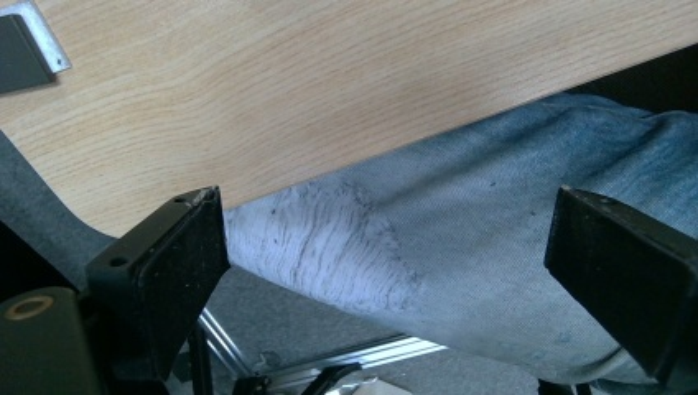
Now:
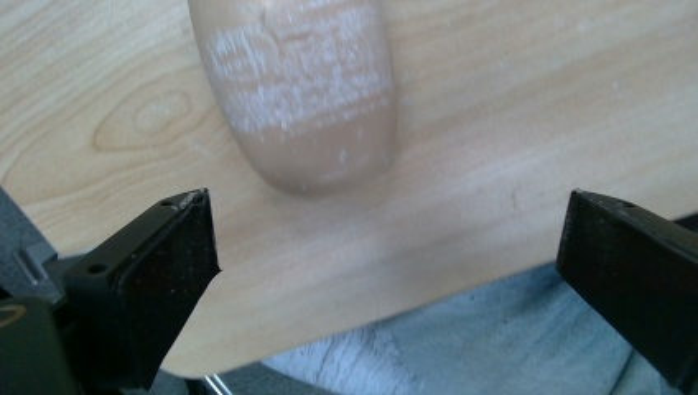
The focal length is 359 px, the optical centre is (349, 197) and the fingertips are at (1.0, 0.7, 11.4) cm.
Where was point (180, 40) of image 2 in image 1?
out of view
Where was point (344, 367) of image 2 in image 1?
[328, 262]
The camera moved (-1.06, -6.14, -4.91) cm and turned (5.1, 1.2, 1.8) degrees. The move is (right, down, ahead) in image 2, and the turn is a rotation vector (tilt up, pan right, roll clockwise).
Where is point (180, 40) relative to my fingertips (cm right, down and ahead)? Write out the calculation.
In image 1: out of view, so can't triangulate
Depth ~ 12.4 cm
Right of the camera = (x - centre x) * depth / focal length = (180 - 349) * 12.4 / 359 = -5.8 cm
Down from the camera = (y - centre y) * depth / focal length = (40 - 197) * 12.4 / 359 = -5.4 cm
From the fingertips = (right, down, depth) - fingertips = (-5.8, -5.4, 12.4) - (1.0, 0.7, 11.4) = (-6.8, -6.1, 1.0) cm
Between the fingers? no
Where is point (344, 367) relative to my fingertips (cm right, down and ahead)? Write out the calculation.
In image 1: (328, 262)
Lens distortion: small
Without the rotation = (328, 262) rotated by (-5.1, -1.2, -1.8) degrees = (323, 297)
Shift in y = 297 - 367 = -70 px
Pixels from centre = 297 - 197 = 100 px
Depth = (focal length * move down - pixels from centre * move ahead) / shift = (359 * (-6.14) - 100 * (-4.91)) / (-70) = (-2204.26 - (-491)) / (-70) = -1713.26 / (-70) = 24.5 cm
Right of the camera = (x - centre x) * depth / focal length = (344 - 349) * 24.5 / 359 = -0.3 cm
Down from the camera = (y - centre y) * depth / focal length = (367 - 197) * 24.5 / 359 = 11.6 cm
From the fingertips = (right, down, depth) - fingertips = (-0.3, 11.6, 24.5) - (1.0, 0.7, 11.4) = (-1.3, 10.9, 13.1) cm
Between the fingers? no
